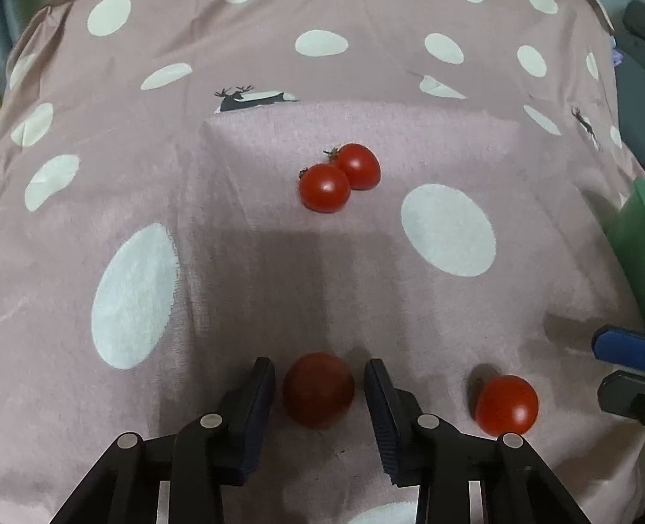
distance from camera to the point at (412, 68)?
Approximately 11.7 inches
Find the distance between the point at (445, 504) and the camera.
Approximately 1.6 inches
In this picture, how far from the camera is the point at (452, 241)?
Approximately 6.5 inches
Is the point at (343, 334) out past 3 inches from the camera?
Yes
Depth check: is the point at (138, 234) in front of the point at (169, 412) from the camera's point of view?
No
